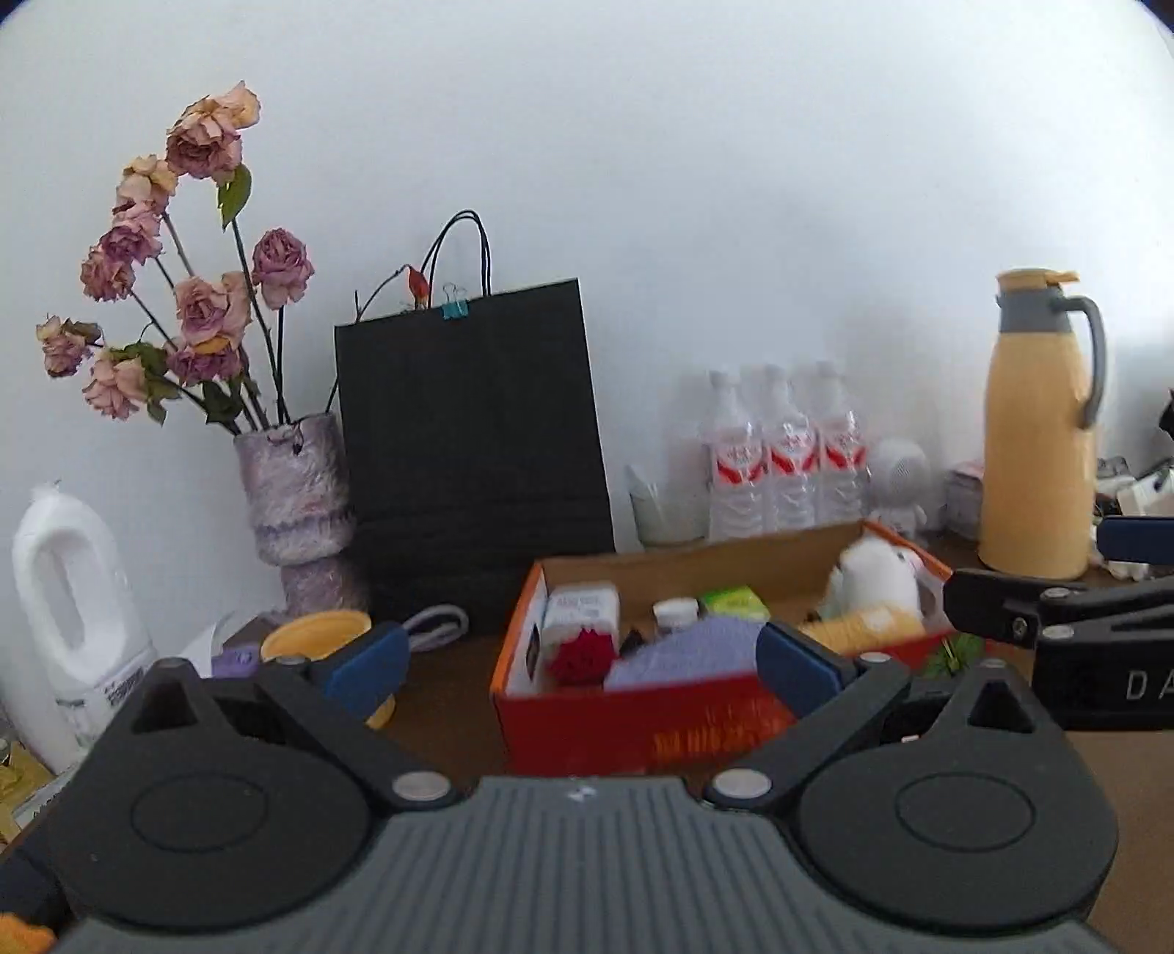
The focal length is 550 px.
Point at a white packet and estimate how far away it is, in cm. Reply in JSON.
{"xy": [580, 606], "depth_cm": 47.1}
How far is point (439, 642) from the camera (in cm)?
51.0
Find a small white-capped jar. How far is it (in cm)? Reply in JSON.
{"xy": [675, 611], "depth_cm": 49.2}
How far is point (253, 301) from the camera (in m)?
0.42
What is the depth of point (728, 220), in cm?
55.9
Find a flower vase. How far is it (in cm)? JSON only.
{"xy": [297, 500], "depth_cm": 51.6}
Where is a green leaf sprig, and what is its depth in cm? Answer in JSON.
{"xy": [954, 654], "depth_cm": 28.3}
